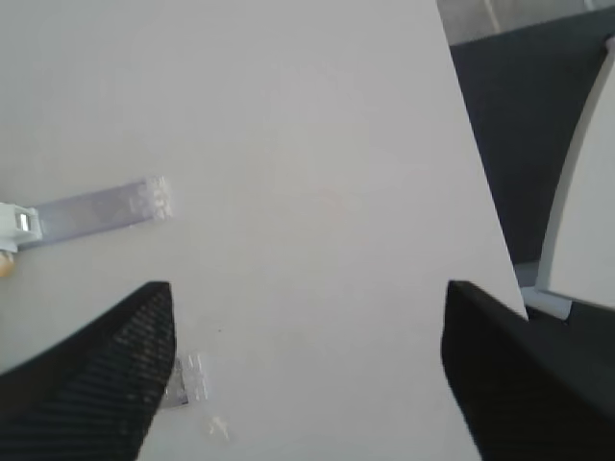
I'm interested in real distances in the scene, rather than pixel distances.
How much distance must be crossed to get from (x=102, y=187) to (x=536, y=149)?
81.7 cm

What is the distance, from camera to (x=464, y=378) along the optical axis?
109 mm

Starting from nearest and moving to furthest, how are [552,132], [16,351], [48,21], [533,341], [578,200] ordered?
[533,341], [16,351], [48,21], [578,200], [552,132]

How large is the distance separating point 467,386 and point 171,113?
1.173 feet

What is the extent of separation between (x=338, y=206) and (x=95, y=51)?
0.812 ft

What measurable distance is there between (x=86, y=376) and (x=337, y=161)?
34.5cm

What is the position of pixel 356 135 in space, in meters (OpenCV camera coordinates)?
(0.041, -0.070, 0.413)

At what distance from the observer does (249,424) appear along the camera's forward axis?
0.376 metres

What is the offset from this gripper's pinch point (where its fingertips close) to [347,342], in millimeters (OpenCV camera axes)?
(31, 80, 267)

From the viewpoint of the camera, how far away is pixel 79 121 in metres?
0.398

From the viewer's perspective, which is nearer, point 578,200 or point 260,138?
point 260,138

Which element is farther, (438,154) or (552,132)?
(552,132)

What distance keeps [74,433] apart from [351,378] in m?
0.335

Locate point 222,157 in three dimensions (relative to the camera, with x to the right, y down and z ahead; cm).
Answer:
(-7.5, -5.0, 40.2)

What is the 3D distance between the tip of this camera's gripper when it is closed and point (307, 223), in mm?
278

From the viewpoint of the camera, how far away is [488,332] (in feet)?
0.315

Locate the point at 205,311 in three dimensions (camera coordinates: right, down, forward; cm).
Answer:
(-8.6, 7.9, 38.5)

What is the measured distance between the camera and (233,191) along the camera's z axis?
399mm

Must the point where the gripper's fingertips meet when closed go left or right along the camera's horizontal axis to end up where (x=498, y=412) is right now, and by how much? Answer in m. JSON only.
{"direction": "right", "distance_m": 0.037}

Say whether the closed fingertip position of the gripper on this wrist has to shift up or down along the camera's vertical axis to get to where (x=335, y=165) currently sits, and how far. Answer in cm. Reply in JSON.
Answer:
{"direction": "up", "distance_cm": 6.9}

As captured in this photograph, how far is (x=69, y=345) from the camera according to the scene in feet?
0.283

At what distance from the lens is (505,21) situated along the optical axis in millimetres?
1338

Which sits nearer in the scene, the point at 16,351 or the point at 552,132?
the point at 16,351

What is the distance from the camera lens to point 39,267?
381 millimetres

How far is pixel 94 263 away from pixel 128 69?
0.167m

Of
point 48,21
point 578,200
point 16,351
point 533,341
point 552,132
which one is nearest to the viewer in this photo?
point 533,341

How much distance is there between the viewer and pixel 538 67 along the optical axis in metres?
1.137
